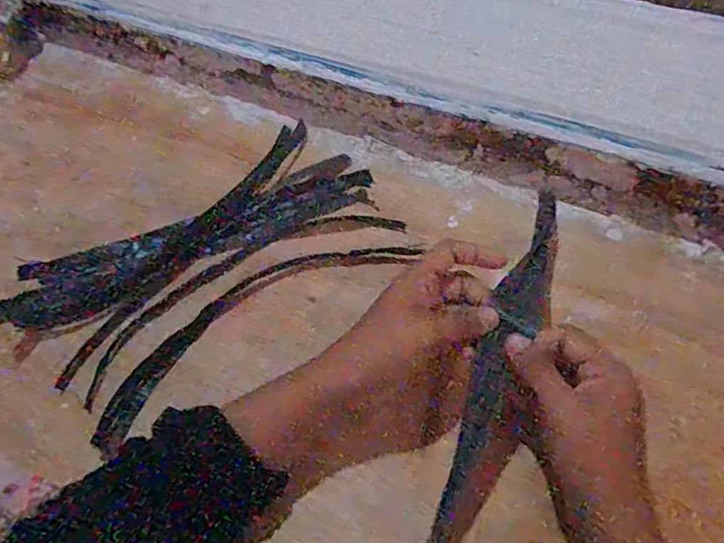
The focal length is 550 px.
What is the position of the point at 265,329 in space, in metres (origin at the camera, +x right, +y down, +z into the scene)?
(-0.077, 0.043, 0.433)

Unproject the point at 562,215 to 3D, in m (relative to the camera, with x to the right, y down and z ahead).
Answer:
(0.168, -0.050, 0.460)

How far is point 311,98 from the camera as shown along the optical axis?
528mm

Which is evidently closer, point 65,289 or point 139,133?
point 65,289

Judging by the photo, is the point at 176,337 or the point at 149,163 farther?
the point at 149,163

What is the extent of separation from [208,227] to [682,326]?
1.260ft

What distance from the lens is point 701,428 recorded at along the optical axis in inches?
14.91

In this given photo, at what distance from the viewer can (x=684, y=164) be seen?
408 millimetres

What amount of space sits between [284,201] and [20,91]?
1.124 ft

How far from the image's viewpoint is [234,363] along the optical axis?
42.0 centimetres

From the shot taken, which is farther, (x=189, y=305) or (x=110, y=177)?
(x=110, y=177)

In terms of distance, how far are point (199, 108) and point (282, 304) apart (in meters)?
0.25

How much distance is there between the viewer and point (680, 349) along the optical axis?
16.05 inches

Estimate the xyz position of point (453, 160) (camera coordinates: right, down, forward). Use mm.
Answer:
(83, -104, 495)

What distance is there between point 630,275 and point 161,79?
49.4 centimetres

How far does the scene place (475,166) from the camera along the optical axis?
0.49m

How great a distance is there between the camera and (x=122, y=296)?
1.452 ft

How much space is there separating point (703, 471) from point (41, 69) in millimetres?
705

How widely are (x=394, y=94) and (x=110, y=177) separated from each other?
11.51 inches

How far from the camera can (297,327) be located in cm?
43.2

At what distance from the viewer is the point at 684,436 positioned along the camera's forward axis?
1.235ft
